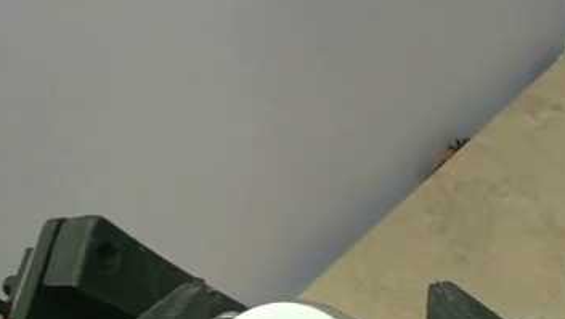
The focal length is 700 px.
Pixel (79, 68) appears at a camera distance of 572 millimetres.
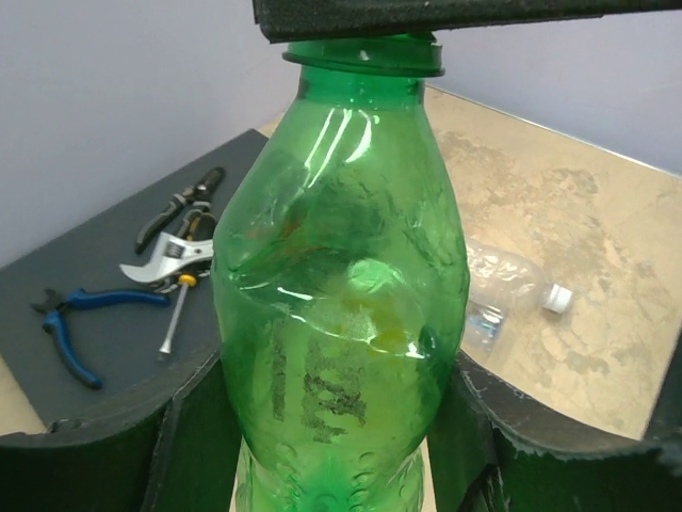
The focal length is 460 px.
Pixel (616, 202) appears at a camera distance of 669 millimetres.
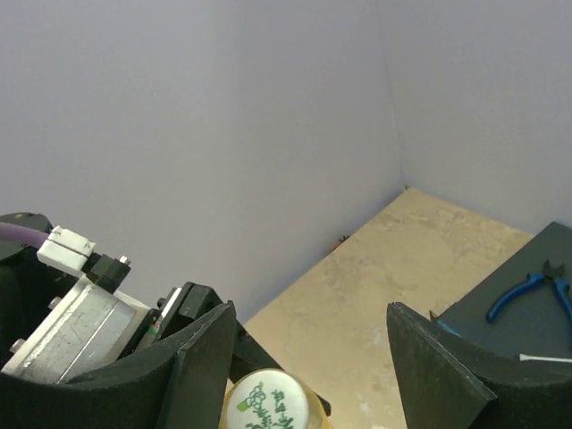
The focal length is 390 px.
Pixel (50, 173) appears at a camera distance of 532 millimetres.
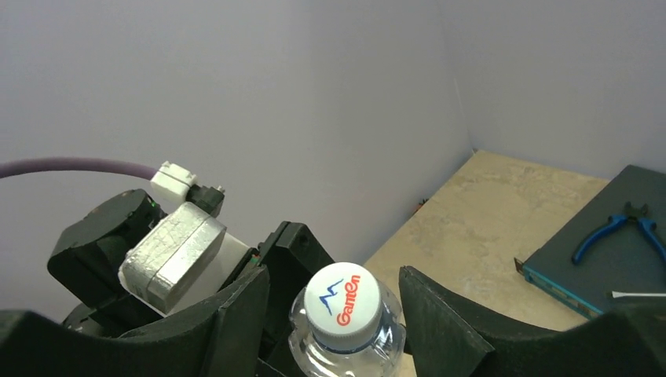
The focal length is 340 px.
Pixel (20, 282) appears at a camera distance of 477 millimetres.
